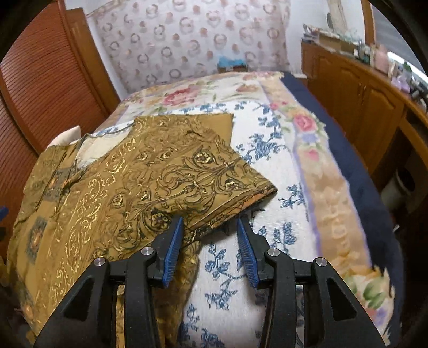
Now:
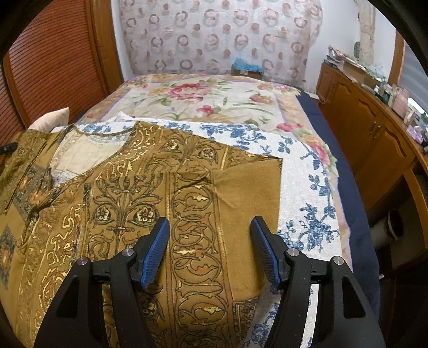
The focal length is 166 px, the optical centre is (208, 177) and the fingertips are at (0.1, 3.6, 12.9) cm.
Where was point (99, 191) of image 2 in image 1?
[116, 160]
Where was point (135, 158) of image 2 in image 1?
[137, 136]
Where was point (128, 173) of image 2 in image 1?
[133, 144]
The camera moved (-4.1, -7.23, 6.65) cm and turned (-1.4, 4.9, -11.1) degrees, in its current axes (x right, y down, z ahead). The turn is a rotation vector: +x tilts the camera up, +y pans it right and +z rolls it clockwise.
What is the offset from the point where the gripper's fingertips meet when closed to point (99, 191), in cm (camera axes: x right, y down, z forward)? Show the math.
Same point in image 1: (116, 160)
Lens distortion: too large to triangulate
Depth by eye ≈ 13.5 cm
Right of the camera ≈ -10.6 cm
Down from the camera ≈ 1.4 cm
From the fingertips = (right, down, depth) − fingertips = (-10.6, 1.4, 13.5) − (0.1, 3.6, 12.9) = (-10.7, -2.2, 0.6) cm
Between the fingers? no
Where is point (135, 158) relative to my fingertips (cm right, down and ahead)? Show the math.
Same point in image 1: (137, 136)
Lens distortion: too large to triangulate
Depth by eye ≈ 16.1 cm
Right of the camera ≈ -7.7 cm
Down from the camera ≈ -1.9 cm
From the fingertips = (right, down, depth) − fingertips = (-7.7, -1.9, 16.1) − (0.1, 3.6, 12.9) = (-7.8, -5.5, 3.2) cm
Between the fingers? no
